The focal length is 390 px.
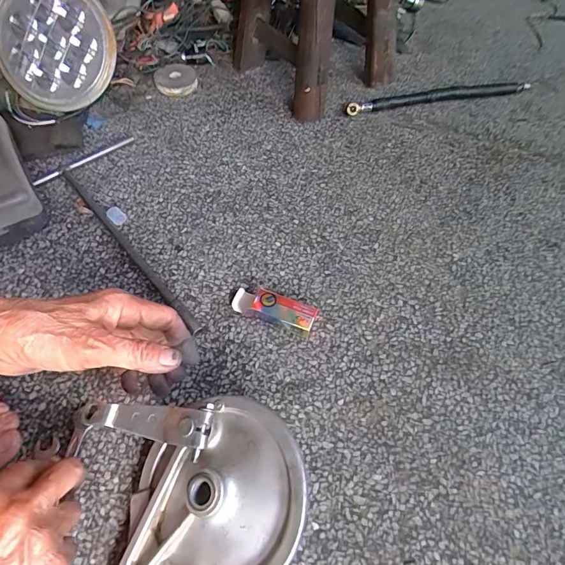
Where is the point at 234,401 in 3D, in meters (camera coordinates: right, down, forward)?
(-0.037, 0.093, 0.304)

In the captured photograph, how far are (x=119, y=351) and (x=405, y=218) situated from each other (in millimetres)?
375

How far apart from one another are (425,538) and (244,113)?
1.829 feet

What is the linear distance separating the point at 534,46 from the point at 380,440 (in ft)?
2.749

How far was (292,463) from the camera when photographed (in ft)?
0.878

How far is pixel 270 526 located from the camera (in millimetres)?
259

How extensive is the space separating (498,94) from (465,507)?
65.3cm

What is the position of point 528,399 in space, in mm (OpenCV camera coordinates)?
(238, 113, 378)

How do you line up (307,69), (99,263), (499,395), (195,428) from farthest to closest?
(307,69) → (99,263) → (499,395) → (195,428)

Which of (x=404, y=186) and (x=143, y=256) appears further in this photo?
(x=404, y=186)

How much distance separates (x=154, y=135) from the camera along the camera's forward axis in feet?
1.780

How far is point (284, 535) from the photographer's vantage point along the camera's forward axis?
0.255 meters

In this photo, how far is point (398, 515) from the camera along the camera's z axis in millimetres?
317

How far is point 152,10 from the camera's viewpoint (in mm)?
640

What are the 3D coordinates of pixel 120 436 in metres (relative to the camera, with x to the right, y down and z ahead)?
(-0.139, 0.132, 0.336)

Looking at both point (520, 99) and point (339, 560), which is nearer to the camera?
point (339, 560)

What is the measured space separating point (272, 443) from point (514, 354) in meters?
0.278

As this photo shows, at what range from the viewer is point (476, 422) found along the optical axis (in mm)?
362

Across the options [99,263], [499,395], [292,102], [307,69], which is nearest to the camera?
[499,395]

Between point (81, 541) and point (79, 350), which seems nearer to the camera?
point (79, 350)

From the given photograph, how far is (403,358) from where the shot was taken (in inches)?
15.39

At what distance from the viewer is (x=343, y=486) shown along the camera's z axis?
325mm

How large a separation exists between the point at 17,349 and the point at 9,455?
0.125 m
